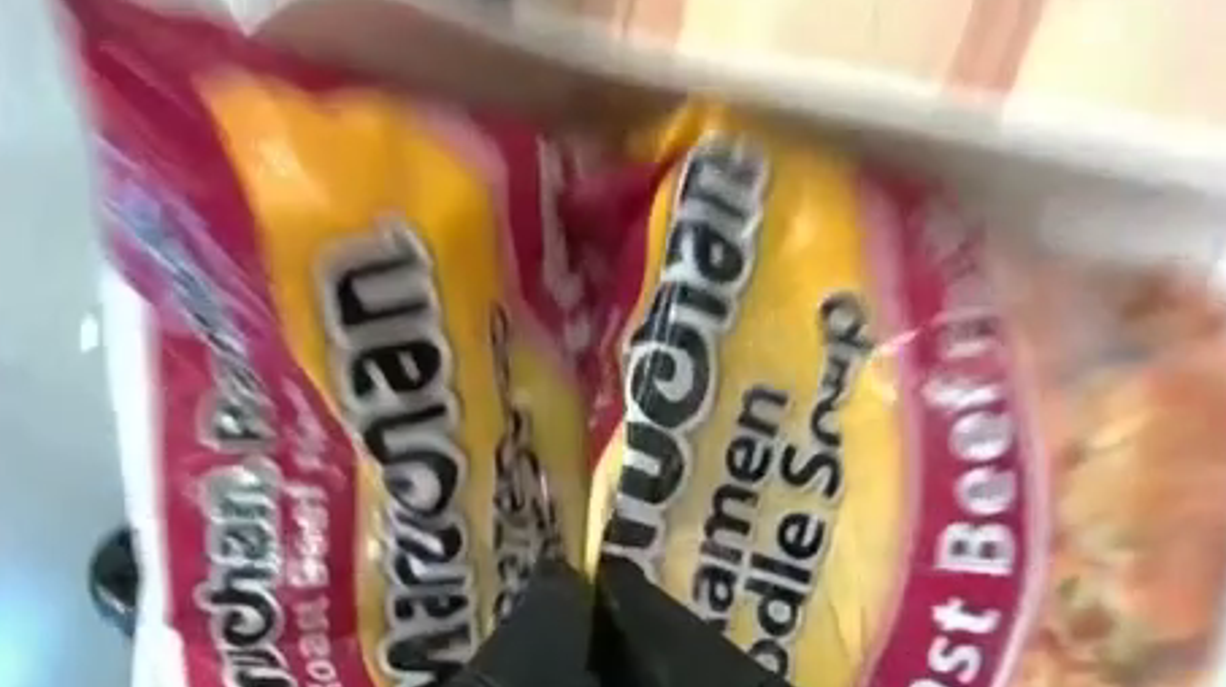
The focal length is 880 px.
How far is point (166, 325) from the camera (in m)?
0.109
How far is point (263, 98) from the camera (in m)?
0.104
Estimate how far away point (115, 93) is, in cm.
10.1
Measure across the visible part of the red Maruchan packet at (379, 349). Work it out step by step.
Real span: about 6.1 cm
Endpoints: (146, 380), (591, 321)
Apparent span = sqrt((591 - 146)^2 + (380 - 321)^2) = 449 px
